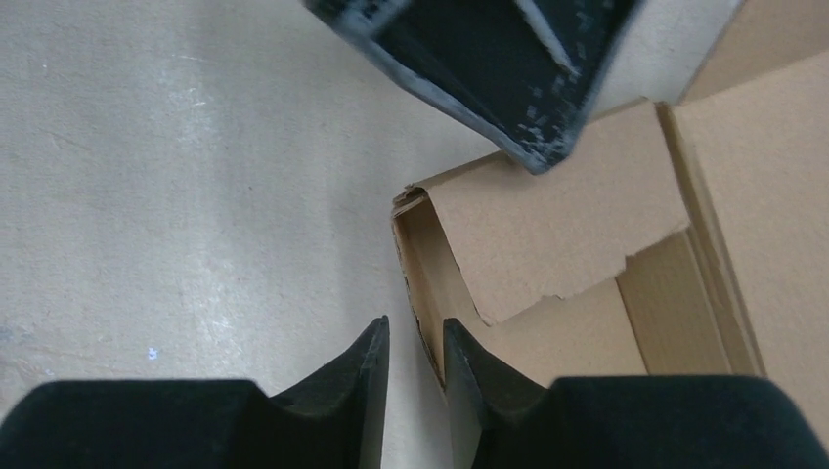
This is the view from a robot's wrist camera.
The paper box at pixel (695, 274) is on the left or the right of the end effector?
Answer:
right
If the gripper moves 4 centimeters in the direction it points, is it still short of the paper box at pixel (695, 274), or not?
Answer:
No.
